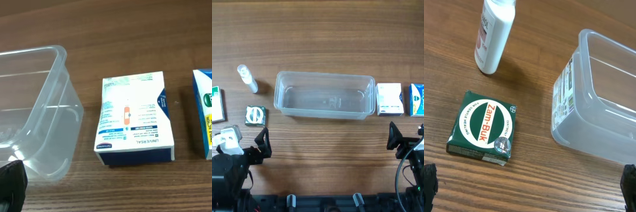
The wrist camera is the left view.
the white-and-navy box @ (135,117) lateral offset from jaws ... 0.001 metres right.
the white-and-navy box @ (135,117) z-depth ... 0.228 metres.
